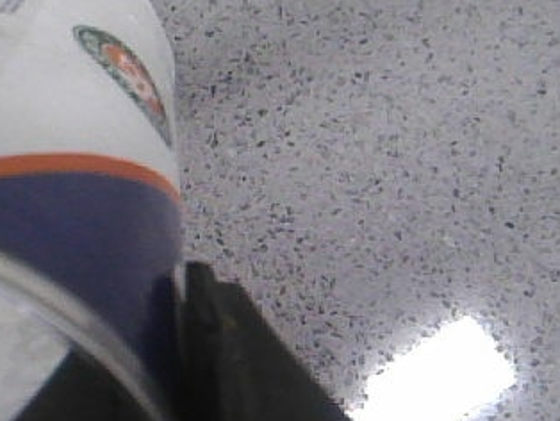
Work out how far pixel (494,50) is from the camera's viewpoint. Estimated at 0.31 meters.
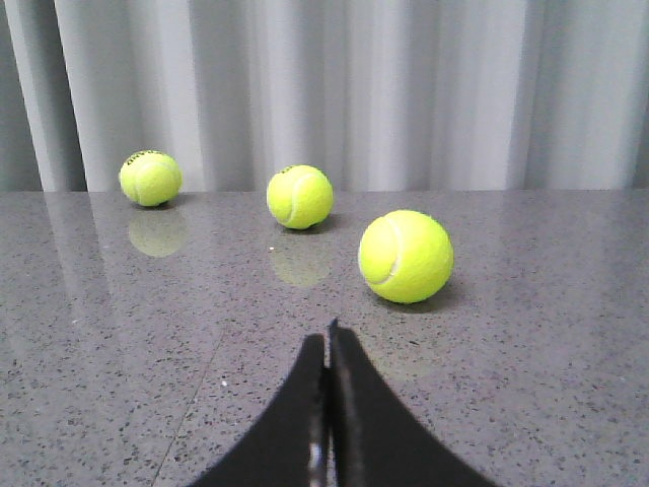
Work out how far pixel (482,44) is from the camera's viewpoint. Estimated at 0.61 meters.
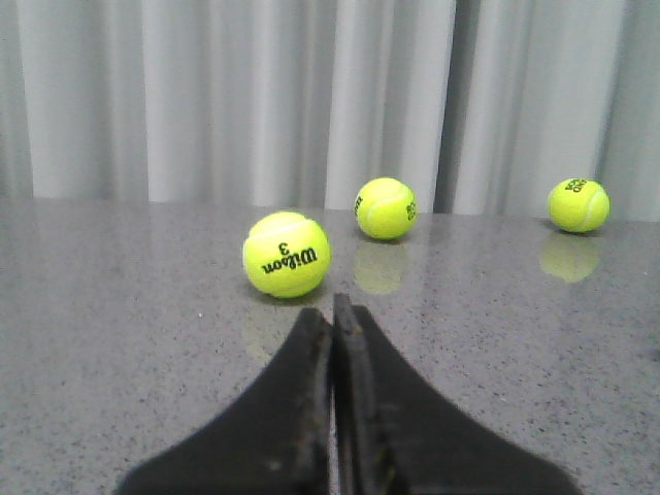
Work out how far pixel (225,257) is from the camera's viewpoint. Estimated at 0.48 meters.
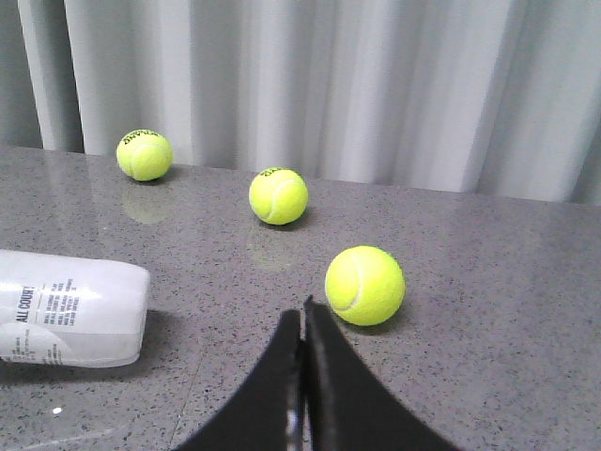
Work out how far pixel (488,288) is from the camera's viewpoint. Estimated at 0.47 meters.
